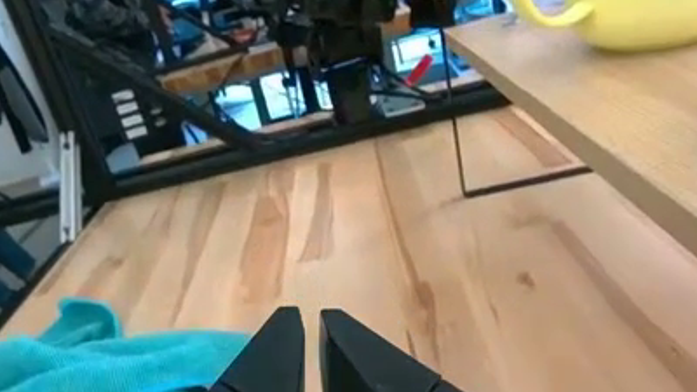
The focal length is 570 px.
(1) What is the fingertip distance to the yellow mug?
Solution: 23.7cm
